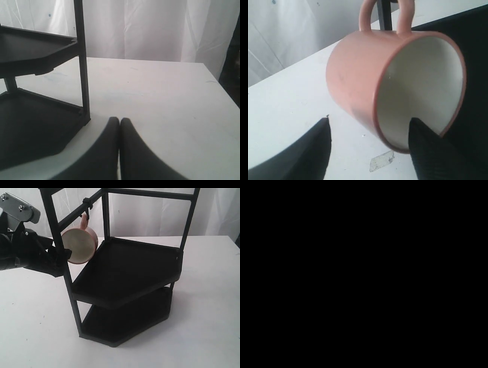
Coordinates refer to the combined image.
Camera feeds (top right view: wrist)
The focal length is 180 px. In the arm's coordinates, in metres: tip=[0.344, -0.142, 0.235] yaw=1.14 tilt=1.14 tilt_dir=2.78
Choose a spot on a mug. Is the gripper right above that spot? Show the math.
Mug: at (357, 79)
Spot straight below the gripper: (369, 130)
Offset right in the picture ≈ -0.004 m
Offset up in the picture ≈ 0.021 m
Picture right, in the arm's axes = (cos(yaw), sin(yaw)) = (cos(1.14), sin(1.14)) = (0.418, 0.909)
Picture up, in the arm's axes = (-sin(yaw), cos(yaw)) = (-0.909, 0.418)
Move = offset right × picture right + offset up × picture up = -0.004 × (0.418, 0.909) + 0.021 × (-0.909, 0.418) = (-0.021, 0.005) m
Goal = tip + move = (0.344, -0.142) + (-0.021, 0.005) = (0.323, -0.137) m
Length of the move = √((-0.021)² + 0.005²) = 0.022 m
Lined up (within 0.02 m)? 0.022 ≥ 0.02, so no
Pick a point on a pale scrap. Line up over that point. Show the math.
Pale scrap: at (381, 161)
Spot straight below the gripper: (369, 130)
Offset right in the picture ≈ -0.010 m, after correcting for the viewing angle (in raw pixels, the point is right of the landing spot)
Offset up in the picture ≈ 0.068 m, after correcting for the viewing angle (in raw pixels, the point is below the landing spot)
Picture right, in the arm's axes = (cos(yaw), sin(yaw)) = (cos(1.14), sin(1.14)) = (0.418, 0.909)
Picture up, in the arm's axes = (-sin(yaw), cos(yaw)) = (-0.909, 0.418)
Move = offset right × picture right + offset up × picture up = -0.010 × (0.418, 0.909) + 0.068 × (-0.909, 0.418) = (-0.066, 0.019) m
Goal = tip + move = (0.344, -0.142) + (-0.066, 0.019) = (0.278, -0.123) m
Length of the move = √((-0.066)² + 0.019²) = 0.069 m
Lined up before the move (within 0.02 m)? 0.069 ≥ 0.02, so no
